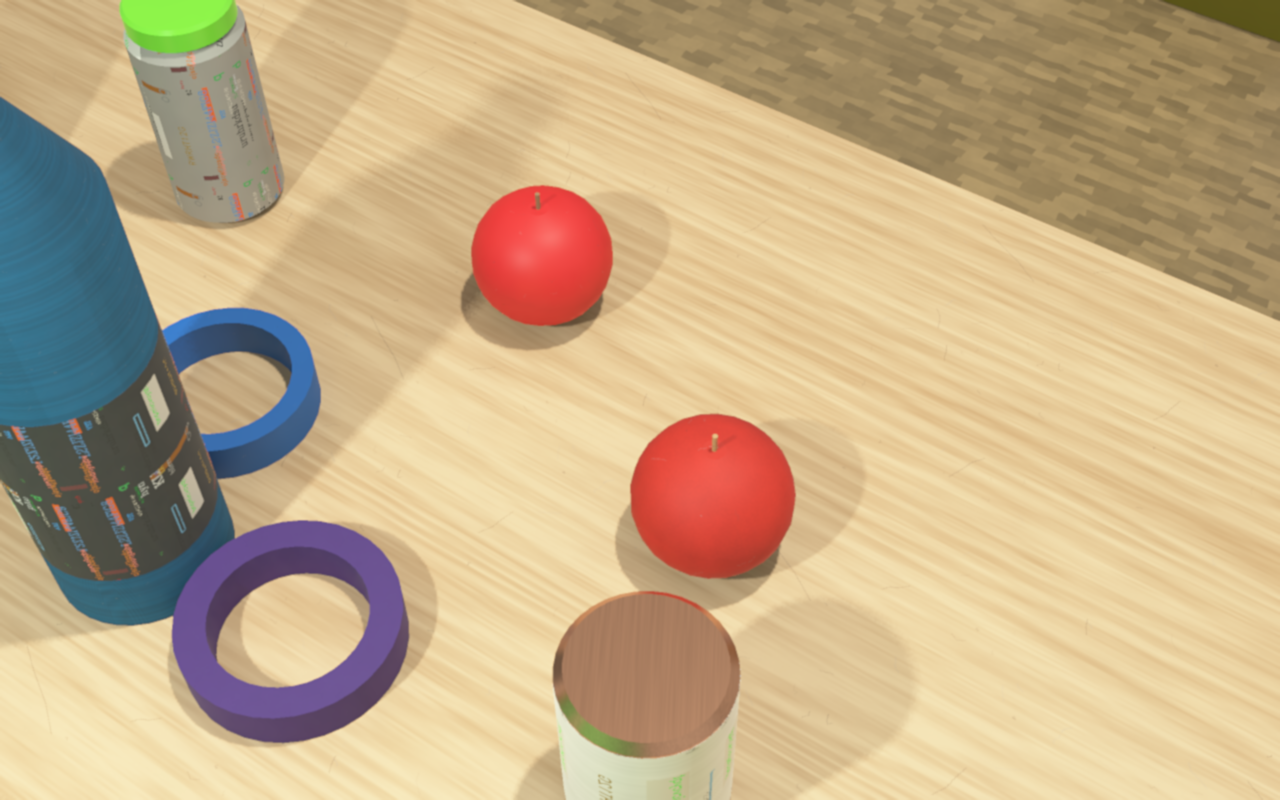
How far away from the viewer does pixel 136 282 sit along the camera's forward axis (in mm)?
635

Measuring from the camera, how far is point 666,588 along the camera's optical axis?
0.763 metres

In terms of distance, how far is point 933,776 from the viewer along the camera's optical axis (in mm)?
699

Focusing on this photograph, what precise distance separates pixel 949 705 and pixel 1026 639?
5.4 centimetres

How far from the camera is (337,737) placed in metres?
0.714

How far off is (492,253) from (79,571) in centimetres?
26.2

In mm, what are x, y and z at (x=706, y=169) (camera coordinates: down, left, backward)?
(-140, -40, -951)

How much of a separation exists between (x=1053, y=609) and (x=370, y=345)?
388 millimetres

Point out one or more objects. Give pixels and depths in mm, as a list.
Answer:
- can [646, 701]: 601 mm

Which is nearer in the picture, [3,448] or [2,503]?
[3,448]

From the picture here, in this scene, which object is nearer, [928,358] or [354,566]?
[354,566]

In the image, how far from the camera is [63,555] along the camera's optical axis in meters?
0.709

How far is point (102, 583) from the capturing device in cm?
72.3

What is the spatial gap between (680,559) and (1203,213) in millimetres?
1547

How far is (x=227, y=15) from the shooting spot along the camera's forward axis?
83.1 centimetres

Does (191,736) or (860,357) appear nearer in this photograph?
(191,736)

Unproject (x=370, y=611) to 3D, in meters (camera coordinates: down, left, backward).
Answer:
(0.098, 0.125, -0.728)

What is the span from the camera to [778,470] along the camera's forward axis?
73.0cm
